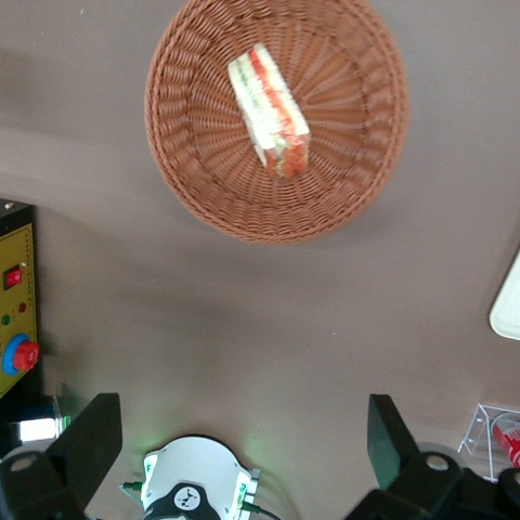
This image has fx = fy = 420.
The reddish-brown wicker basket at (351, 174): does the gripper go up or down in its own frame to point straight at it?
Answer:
Up.
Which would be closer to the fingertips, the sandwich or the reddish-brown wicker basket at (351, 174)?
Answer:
The sandwich.
